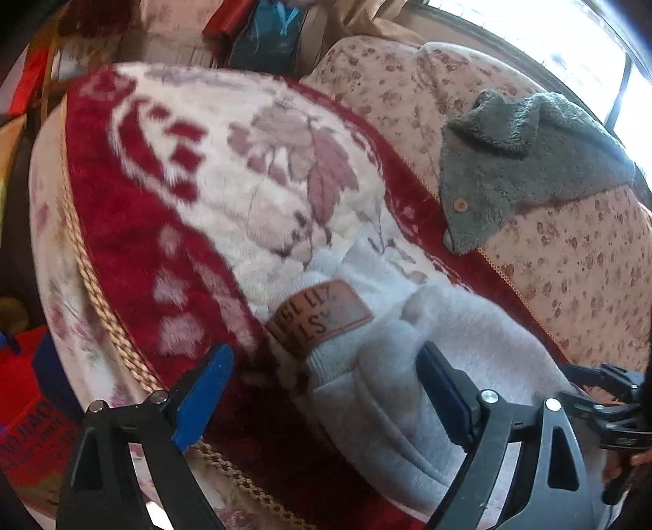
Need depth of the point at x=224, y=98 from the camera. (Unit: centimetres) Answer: Roughly 20.0cm from the viewpoint.
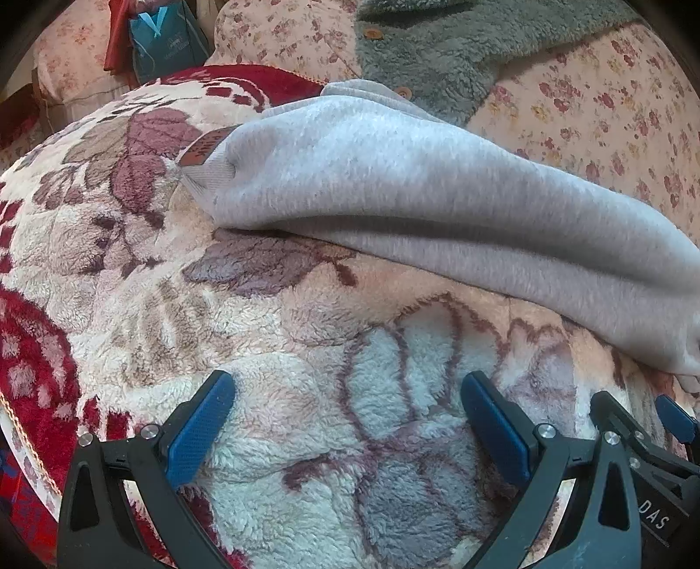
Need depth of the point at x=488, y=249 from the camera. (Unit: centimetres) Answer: Roughly 13.7cm from the viewpoint.
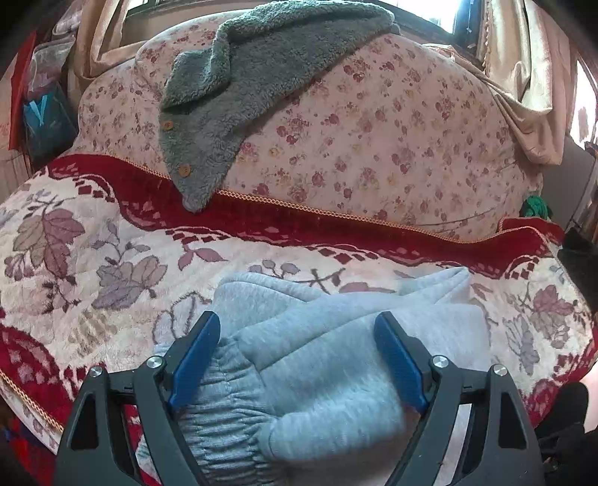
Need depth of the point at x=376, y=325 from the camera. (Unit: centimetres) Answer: Roughly 11.0cm from the viewpoint.
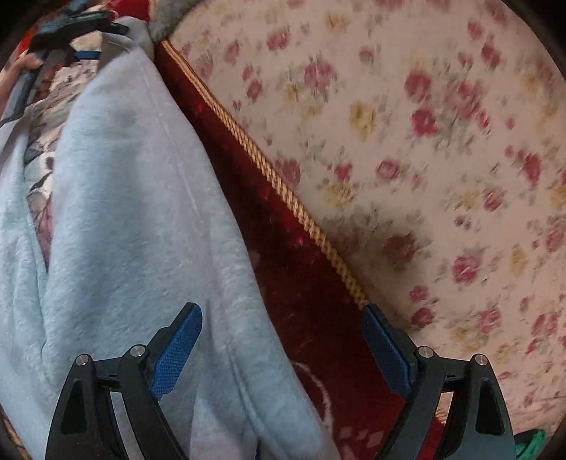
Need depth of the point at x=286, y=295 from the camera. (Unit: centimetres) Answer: Roughly 18.8cm from the viewpoint.
